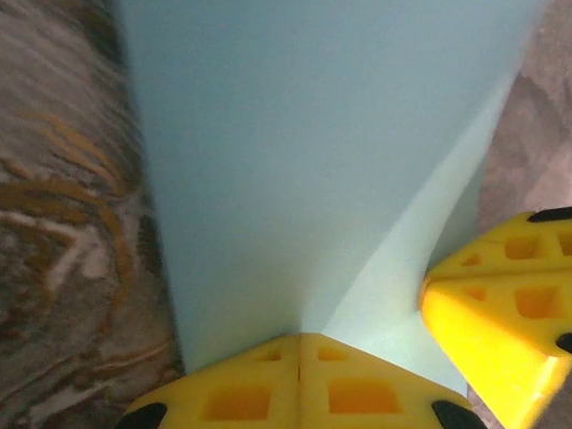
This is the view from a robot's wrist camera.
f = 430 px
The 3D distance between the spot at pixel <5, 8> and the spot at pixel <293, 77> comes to 4.1 cm.
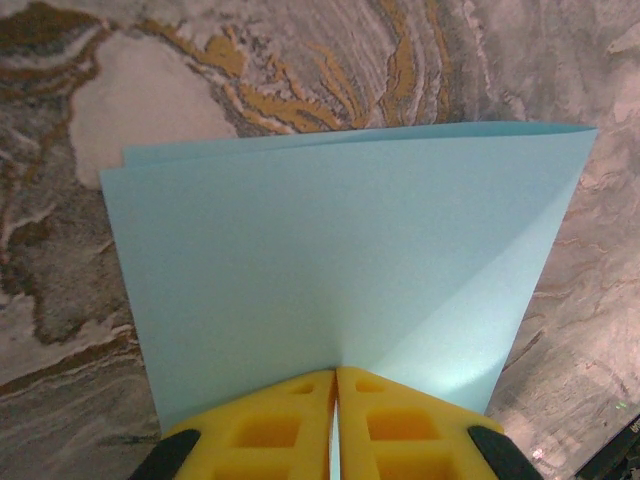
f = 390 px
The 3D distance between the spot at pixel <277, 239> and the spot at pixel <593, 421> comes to 30.4 cm.
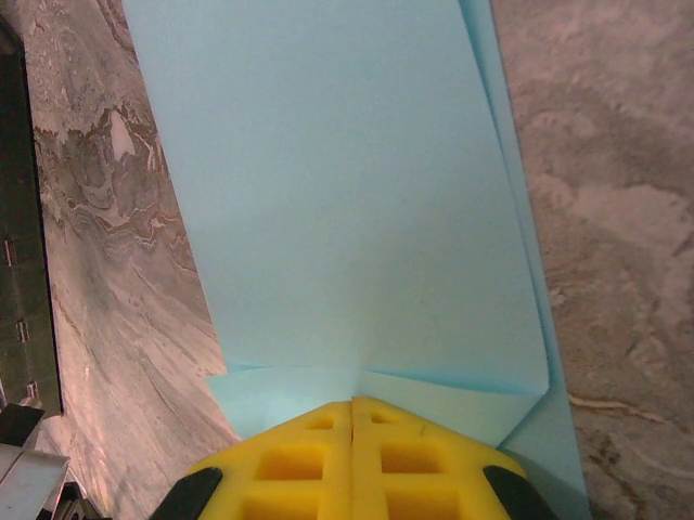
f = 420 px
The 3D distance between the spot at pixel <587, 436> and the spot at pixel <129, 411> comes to 24.5 cm.
